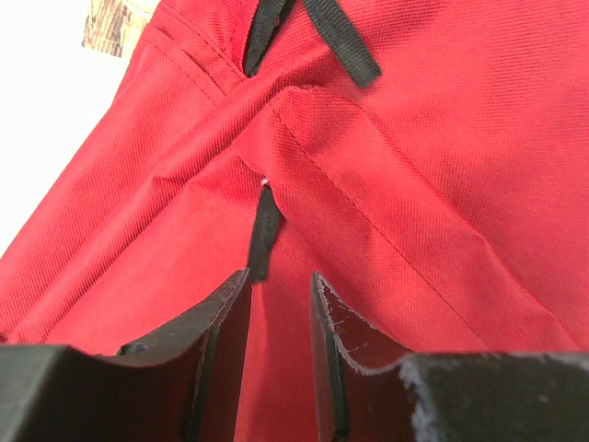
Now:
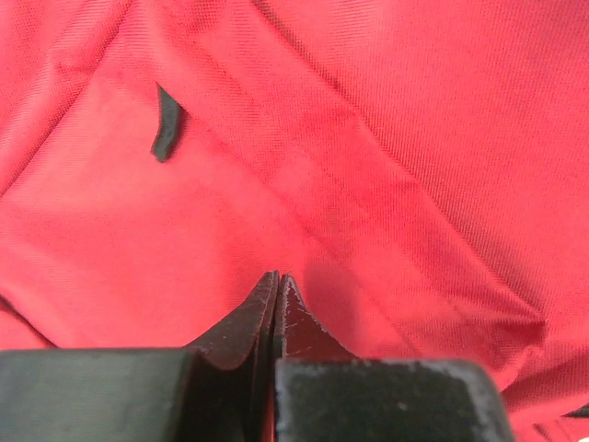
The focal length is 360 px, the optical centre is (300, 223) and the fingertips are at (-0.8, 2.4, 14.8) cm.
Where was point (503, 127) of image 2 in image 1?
out of view
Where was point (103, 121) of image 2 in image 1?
[190, 230]
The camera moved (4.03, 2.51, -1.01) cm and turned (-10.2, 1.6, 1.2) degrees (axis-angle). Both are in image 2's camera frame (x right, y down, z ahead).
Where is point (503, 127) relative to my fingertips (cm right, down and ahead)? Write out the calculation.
Match in image 1: out of view, so can't triangulate
Depth ≈ 13.8 cm
Right of the camera = (x − centre x) × depth ÷ focal length = (503 − 300) × 13.8 ÷ 360 = 7.8 cm
Down from the camera = (y − centre y) × depth ÷ focal length = (127 − 223) × 13.8 ÷ 360 = -3.7 cm
Offset = (right, down, depth) − fingertips = (7.8, -3.7, 13.8) − (-0.8, 2.4, 14.8) = (8.6, -6.1, -1.0) cm
Would closing now pinch that exact spot? no
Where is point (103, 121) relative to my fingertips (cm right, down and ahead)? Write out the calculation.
Match in image 1: (190, 230)
Lens distortion: small
Corrected for the turn = (190, 230) rotated by (10.2, -1.6, -1.2) degrees = (177, 168)
Disparity in x = 177 − 103 = 74 px
Pixels from centre = 177 − 300 = -123 px
Depth = (focal length × move right − pixels from centre × move ahead) ÷ disparity = (360 × 4.03 − (-123) × (-1.01)) ÷ 74 = (1450.8 − 124.23) ÷ 74 = 1326.57 ÷ 74 = 17.9 cm
Right of the camera ≈ -9.9 cm
Down from the camera ≈ -5.2 cm
Offset = (right, down, depth) − fingertips = (-9.9, -5.2, 17.9) − (-0.8, 2.4, 14.8) = (-9.1, -7.6, 3.1) cm
Would closing now pinch that exact spot? no
